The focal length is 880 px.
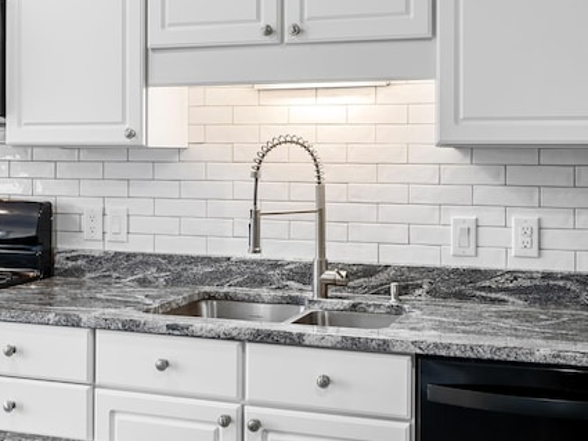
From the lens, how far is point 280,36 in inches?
98.0

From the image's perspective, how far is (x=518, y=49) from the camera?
7.48ft

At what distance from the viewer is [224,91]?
2923 mm

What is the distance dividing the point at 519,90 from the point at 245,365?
3.32 ft

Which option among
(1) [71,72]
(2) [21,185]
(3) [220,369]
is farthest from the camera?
(2) [21,185]

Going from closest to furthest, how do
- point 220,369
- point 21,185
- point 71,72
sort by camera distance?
point 220,369 < point 71,72 < point 21,185

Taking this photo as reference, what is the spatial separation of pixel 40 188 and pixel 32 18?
69 cm

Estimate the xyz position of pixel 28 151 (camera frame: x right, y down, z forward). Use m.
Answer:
(-0.97, -0.25, 3.19)

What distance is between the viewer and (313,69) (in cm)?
248

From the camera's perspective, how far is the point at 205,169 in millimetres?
2970

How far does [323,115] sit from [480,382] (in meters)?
1.09

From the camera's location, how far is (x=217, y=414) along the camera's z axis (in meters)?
2.30

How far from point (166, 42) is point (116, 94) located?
23cm

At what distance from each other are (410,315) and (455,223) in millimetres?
410

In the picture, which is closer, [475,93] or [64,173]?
[475,93]

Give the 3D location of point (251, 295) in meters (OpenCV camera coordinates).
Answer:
(-0.14, 0.24, 2.86)

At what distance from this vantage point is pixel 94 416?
2.43m

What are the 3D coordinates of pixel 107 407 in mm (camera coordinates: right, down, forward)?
(-511, 510, 2414)

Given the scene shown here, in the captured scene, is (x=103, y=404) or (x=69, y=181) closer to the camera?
(x=103, y=404)

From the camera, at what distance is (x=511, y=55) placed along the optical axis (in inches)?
90.0

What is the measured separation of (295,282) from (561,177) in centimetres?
89

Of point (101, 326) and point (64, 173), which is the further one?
point (64, 173)

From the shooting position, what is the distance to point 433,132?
270 cm
